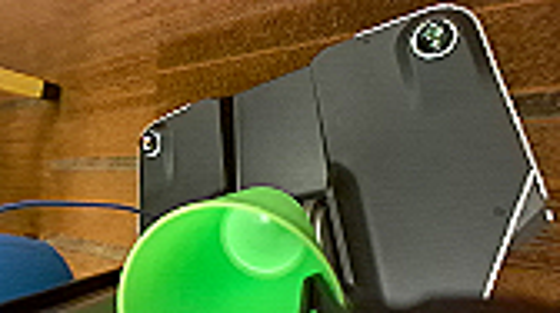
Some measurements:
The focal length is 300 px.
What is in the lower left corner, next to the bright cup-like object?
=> A blue object is to the left of the cup-like object.
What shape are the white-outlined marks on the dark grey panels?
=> Round, like circles
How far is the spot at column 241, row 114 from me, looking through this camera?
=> 59.7 cm
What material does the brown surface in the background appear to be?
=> The brown surface appears to be wood.
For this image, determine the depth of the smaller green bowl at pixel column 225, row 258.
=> 17.8 cm
